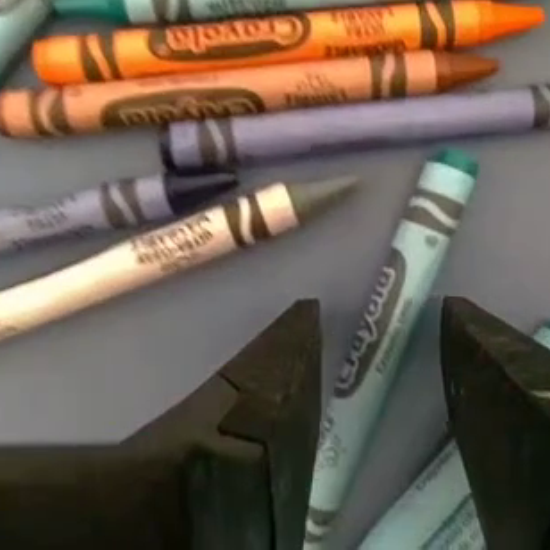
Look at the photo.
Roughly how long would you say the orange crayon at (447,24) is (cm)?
It comes to about 9.2cm.
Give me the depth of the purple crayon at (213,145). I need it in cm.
About 10.3cm.
